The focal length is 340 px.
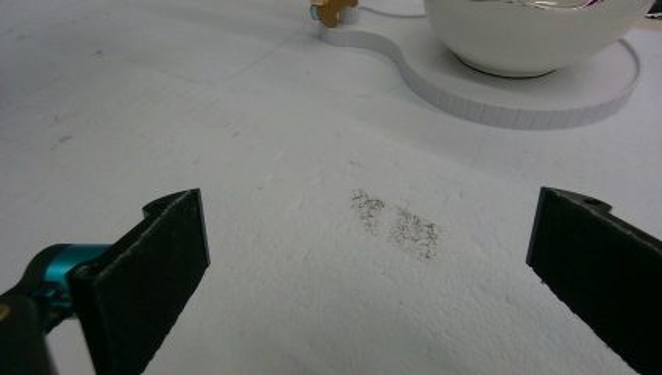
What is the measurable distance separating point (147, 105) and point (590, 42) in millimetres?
300

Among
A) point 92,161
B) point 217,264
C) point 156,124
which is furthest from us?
point 156,124

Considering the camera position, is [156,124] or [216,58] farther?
[216,58]

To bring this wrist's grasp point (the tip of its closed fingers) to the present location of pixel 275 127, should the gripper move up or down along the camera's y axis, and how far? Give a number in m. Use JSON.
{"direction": "up", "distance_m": 0.048}

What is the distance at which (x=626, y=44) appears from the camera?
0.25 metres

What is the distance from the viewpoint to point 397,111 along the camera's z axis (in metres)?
0.24

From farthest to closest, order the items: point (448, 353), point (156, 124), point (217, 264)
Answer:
point (156, 124) → point (217, 264) → point (448, 353)

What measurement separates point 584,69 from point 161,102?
313 mm

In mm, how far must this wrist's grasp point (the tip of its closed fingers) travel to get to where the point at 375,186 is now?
80

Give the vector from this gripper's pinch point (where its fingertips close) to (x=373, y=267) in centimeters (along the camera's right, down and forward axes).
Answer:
(1.1, 3.1, 4.4)

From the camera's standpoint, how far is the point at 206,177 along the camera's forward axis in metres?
0.21

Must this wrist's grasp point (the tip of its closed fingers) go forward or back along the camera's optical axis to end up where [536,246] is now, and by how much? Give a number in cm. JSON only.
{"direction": "back", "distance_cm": 2.4}

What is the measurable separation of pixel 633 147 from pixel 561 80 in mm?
61

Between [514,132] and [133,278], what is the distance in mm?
221

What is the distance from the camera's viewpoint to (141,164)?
0.22 m

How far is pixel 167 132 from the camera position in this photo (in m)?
0.24

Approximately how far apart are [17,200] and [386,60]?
27.5 cm

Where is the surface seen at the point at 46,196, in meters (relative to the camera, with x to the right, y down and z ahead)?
(-0.173, 0.006, 0.205)

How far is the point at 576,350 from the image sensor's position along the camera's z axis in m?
0.13

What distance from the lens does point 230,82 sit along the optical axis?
0.918 feet

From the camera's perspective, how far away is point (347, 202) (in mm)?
185

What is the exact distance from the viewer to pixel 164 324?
72 millimetres

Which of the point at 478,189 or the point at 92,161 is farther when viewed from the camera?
the point at 92,161

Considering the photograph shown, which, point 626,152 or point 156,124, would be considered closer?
point 626,152

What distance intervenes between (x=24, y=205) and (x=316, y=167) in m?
0.17

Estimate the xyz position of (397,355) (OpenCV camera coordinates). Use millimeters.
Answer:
(26, 65, 131)

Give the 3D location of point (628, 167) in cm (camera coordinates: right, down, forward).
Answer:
(16.5, -1.1, 18.7)
